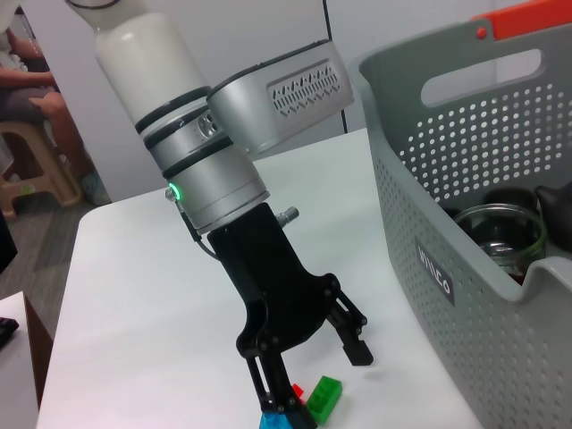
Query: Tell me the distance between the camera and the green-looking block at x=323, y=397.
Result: 15.3 inches
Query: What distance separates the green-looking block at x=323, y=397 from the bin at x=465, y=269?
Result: 6.3 inches
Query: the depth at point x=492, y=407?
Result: 12.6 inches
